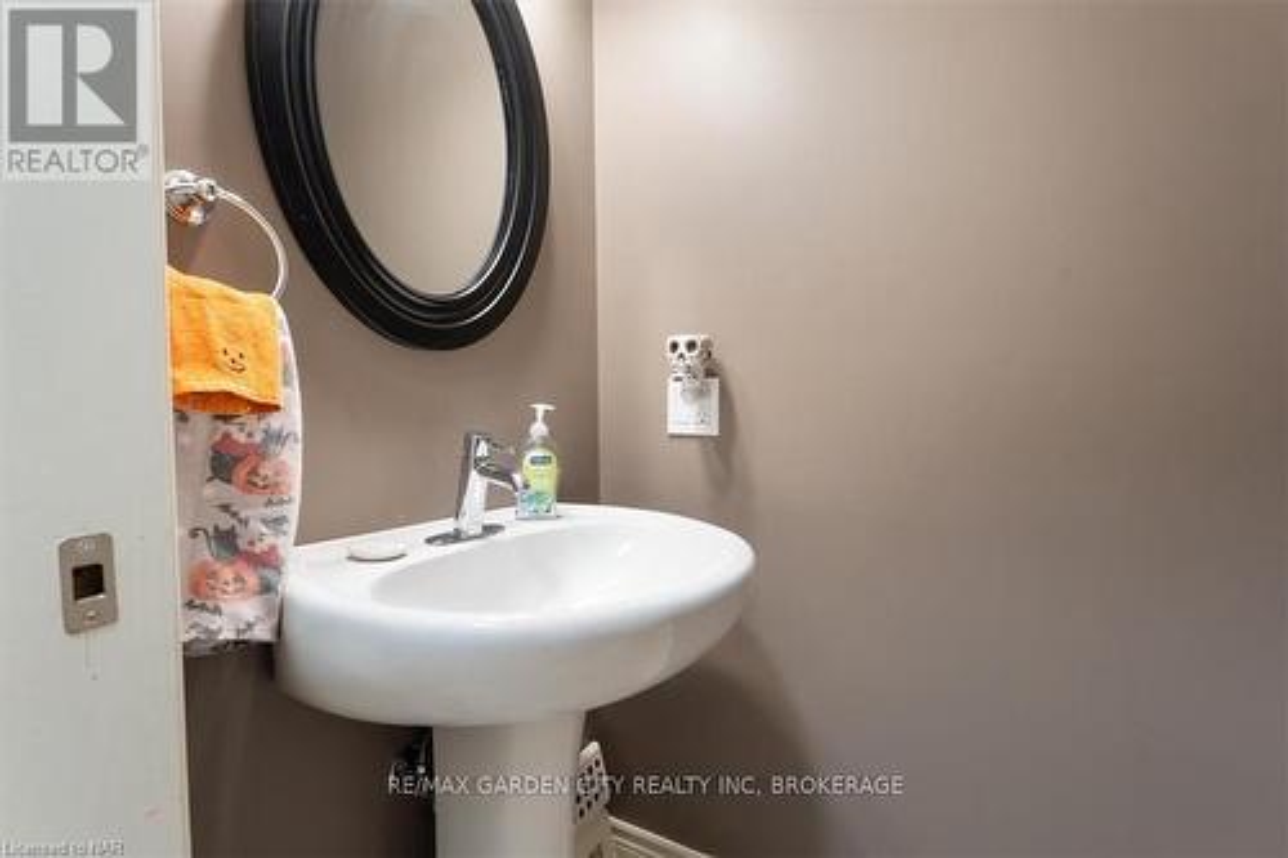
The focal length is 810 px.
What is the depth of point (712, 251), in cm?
134.3
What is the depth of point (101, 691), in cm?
59.5
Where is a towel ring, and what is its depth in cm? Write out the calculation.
Position in the image: (202, 207)
Opposite edges: (166, 173), (287, 266)
Apparent span = sqrt((287 - 166)**2 + (266 - 173)**2) = 153 px
Physical span ~ 15.4 cm
Distance = focal length * physical span / apparent span = 810 * 15.4 / 153 = 81.5 cm
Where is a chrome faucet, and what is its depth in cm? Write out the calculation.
Position in the image: (477, 485)
Opposite edges: (464, 539), (493, 439)
Apparent span = sqrt((493 - 464)**2 + (539 - 439)**2) = 104 px
Physical span ~ 14.0 cm
Distance = focal length * physical span / apparent span = 810 * 14.0 / 104 = 109.0 cm
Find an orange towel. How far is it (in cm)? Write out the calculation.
Position in the image: (222, 349)
Opposite edges: (181, 271), (251, 413)
Apparent span = sqrt((251 - 181)**2 + (413 - 271)**2) = 158 px
Physical span ~ 15.0 cm
Distance = focal length * physical span / apparent span = 810 * 15.0 / 158 = 76.9 cm
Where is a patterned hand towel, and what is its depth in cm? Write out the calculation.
Position in the image: (238, 514)
Opposite edges: (217, 650), (274, 305)
Apparent span = sqrt((274 - 217)**2 + (650 - 305)**2) = 350 px
Physical span ~ 34.6 cm
Distance = focal length * physical span / apparent span = 810 * 34.6 / 350 = 80.1 cm
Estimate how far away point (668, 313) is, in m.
1.395
